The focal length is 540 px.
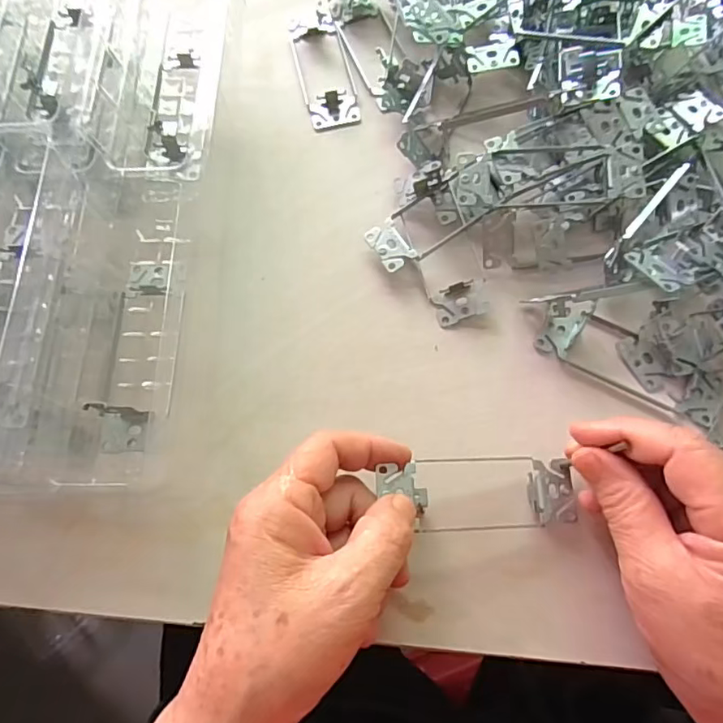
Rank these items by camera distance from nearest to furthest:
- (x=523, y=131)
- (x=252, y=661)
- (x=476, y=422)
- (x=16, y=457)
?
(x=252, y=661)
(x=16, y=457)
(x=476, y=422)
(x=523, y=131)

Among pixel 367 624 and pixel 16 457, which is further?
pixel 16 457

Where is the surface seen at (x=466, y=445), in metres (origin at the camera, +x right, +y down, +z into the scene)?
(0.058, 0.047, 0.301)

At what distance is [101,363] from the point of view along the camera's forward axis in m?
0.282

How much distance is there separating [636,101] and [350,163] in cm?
18.2

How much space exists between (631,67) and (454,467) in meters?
0.270

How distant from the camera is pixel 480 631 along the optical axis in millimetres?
275

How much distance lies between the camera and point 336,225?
347 millimetres

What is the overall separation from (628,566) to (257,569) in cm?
16.2

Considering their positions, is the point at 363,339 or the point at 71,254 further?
the point at 363,339

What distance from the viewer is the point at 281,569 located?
21.4 cm

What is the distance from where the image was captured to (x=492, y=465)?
0.299 m

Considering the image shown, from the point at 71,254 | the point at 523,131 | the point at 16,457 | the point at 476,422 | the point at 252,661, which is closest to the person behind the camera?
the point at 252,661

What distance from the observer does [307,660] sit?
0.200m

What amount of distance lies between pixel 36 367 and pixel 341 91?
263 mm

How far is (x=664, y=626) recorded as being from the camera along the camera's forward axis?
0.742 ft

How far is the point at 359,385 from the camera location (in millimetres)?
316

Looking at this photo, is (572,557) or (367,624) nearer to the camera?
(367,624)

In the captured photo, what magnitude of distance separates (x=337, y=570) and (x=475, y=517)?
0.346 feet

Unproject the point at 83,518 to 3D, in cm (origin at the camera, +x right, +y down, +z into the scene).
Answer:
(-15.2, 8.6, 29.4)

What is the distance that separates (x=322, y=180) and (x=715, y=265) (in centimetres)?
24.0

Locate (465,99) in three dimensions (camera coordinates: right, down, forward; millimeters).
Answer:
(73, -184, 377)

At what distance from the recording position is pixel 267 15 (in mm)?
398
